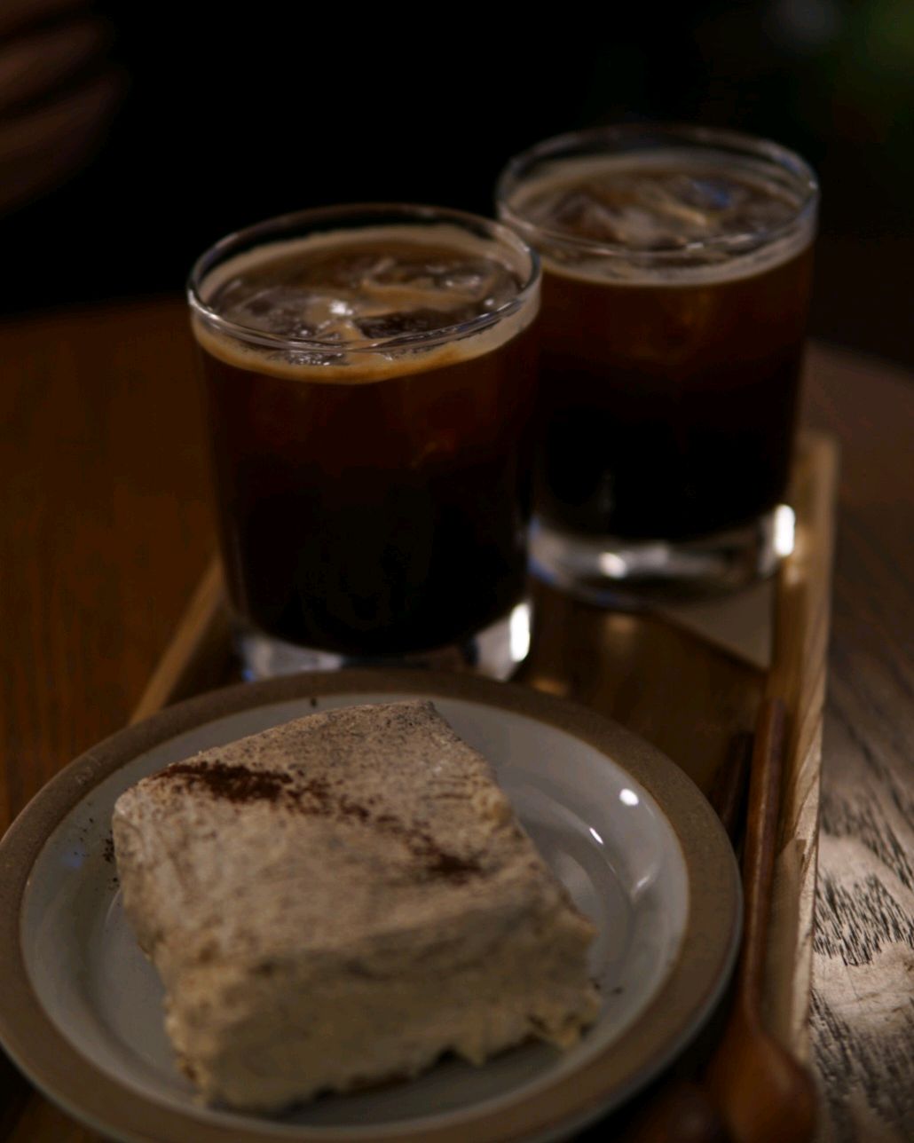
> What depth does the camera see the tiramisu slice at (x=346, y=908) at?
40.3 cm
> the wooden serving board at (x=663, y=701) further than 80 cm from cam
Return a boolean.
false
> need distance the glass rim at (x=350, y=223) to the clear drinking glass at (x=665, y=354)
8.9 cm
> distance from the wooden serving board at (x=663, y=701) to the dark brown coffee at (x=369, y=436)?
10.3 cm
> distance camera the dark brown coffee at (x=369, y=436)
49.4 cm
